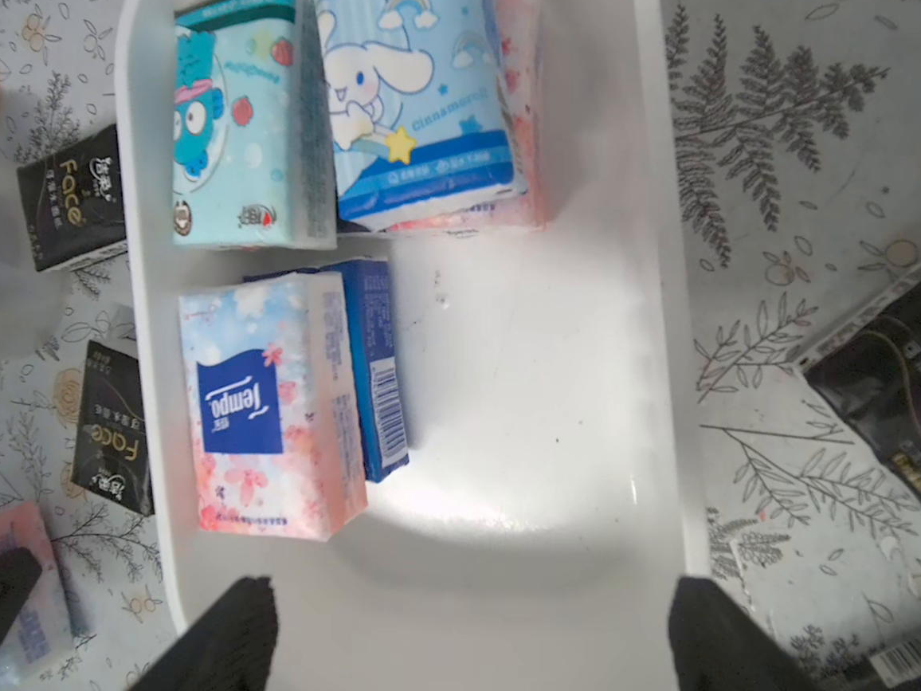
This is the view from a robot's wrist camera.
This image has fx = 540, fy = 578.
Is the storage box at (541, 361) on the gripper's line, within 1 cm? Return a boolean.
False
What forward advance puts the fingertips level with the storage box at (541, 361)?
0.103 m more.
